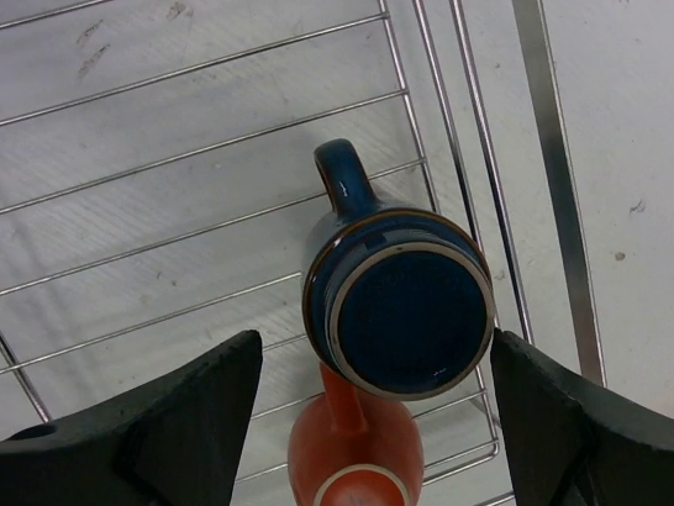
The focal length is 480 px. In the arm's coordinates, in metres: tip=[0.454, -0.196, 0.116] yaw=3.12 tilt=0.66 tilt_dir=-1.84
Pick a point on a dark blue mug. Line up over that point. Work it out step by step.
Dark blue mug: at (401, 299)
Spot straight below the gripper: (371, 368)
Gap right in the image ~ 0.009 m
Gap up in the image ~ 0.022 m
Image right, in the arm's axes = (cos(yaw), sin(yaw)) = (cos(3.12), sin(3.12)) = (-1.000, 0.022)
Image up, in the arm's axes = (-sin(yaw), cos(yaw)) = (-0.022, -1.000)
Move = gap right * image right + gap up * image up = 0.009 * (-1.000, 0.022) + 0.022 * (-0.022, -1.000) = (-0.009, -0.022) m
Goal = tip + move = (0.454, -0.196) + (-0.009, -0.022) = (0.445, -0.218) m
Length of the move = sqrt((-0.009)**2 + (-0.022)**2) = 0.024 m
Lined up before the move (within 0.02 m)? 0.024 >= 0.02, so no
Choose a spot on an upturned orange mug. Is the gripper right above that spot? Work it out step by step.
Upturned orange mug: at (353, 463)
Spot straight below the gripper: (371, 368)
Gap right in the image ~ -0.003 m
Gap up in the image ~ -0.049 m
Image right, in the arm's axes = (cos(yaw), sin(yaw)) = (cos(3.12), sin(3.12)) = (-1.000, 0.022)
Image up, in the arm's axes = (-sin(yaw), cos(yaw)) = (-0.022, -1.000)
Move = gap right * image right + gap up * image up = -0.003 * (-1.000, 0.022) + (-0.049) * (-0.022, -1.000) = (0.004, 0.049) m
Goal = tip + move = (0.454, -0.196) + (0.004, 0.049) = (0.458, -0.147) m
Length of the move = sqrt(0.004**2 + 0.049**2) = 0.049 m
Lined up (within 0.02 m)? 0.049 >= 0.02, so no
